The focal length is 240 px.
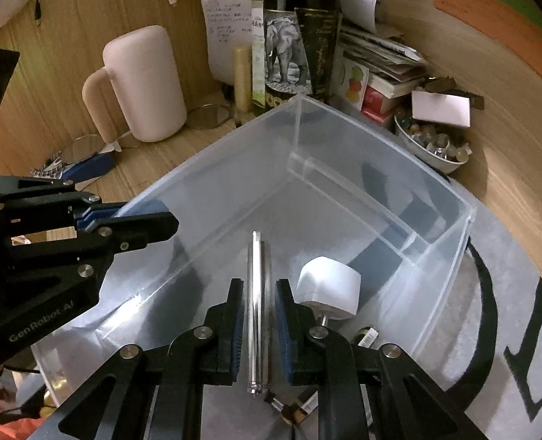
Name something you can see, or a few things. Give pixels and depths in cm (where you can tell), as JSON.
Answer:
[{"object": "shiny metal tube", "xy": [259, 313]}, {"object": "white plug adapter", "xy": [329, 290], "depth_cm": 12.8}]

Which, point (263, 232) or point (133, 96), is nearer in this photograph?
point (263, 232)

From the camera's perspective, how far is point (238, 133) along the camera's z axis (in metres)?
0.149

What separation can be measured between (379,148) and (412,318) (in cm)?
13.1

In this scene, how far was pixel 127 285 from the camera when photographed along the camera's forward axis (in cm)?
16.3

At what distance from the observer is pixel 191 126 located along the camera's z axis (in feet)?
0.994

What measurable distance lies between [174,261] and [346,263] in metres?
0.135

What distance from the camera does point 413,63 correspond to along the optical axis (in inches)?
6.52

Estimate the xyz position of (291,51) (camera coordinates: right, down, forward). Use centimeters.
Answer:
(2.0, -15.1, 17.4)

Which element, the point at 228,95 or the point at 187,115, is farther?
the point at 228,95

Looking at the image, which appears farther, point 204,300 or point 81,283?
point 204,300

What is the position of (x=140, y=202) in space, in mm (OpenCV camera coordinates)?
(-71, -10, 117)

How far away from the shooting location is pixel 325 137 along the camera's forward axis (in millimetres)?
183

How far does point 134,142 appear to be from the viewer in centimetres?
28.3

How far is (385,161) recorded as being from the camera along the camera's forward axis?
156 millimetres

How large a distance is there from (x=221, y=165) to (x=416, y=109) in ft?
0.738

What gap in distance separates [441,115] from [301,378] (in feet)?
0.902

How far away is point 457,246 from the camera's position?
0.107m
